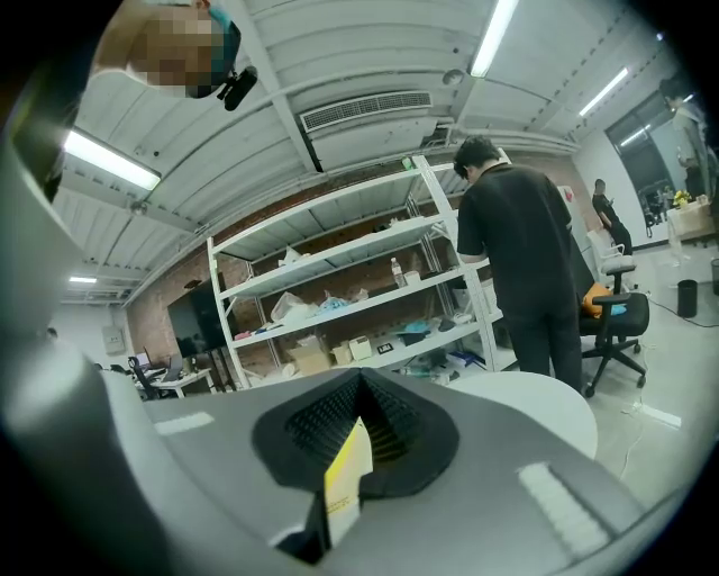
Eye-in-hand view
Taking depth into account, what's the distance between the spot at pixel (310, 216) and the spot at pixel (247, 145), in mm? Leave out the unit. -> 1072
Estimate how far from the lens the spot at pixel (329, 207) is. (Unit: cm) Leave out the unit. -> 129.2
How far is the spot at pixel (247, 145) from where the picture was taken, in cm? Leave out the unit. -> 119.9
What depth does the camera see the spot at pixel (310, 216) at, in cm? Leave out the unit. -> 131.2
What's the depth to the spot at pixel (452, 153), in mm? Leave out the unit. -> 1683
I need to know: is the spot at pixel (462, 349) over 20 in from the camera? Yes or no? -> yes
